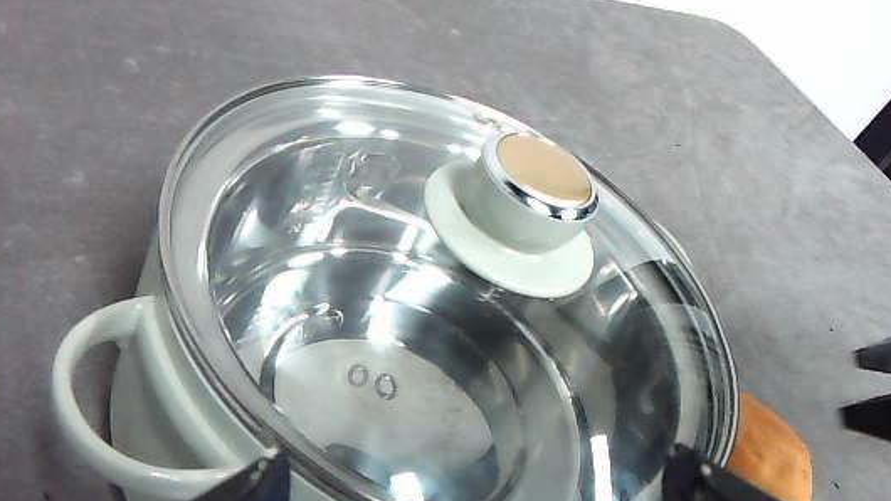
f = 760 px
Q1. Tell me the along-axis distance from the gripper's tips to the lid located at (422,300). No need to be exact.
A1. 0.26m

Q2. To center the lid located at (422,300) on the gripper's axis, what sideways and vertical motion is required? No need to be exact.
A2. Left 0.03m; down 0.06m

